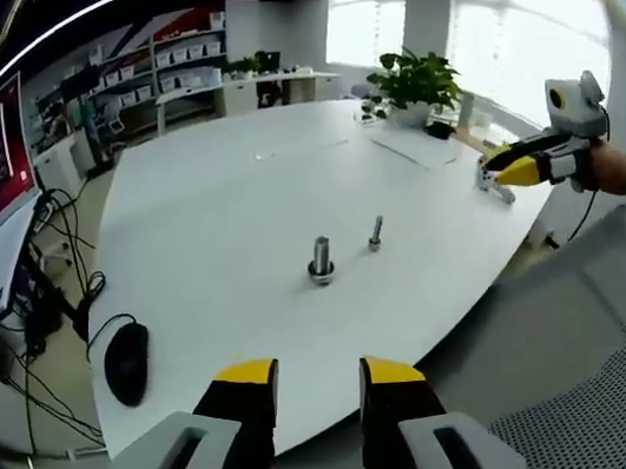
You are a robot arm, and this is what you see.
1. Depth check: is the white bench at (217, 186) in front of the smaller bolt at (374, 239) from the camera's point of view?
No.
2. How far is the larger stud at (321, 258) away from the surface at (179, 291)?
About 210mm.
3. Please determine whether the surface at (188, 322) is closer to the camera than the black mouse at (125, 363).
No.
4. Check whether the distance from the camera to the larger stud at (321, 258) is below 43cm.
Yes.
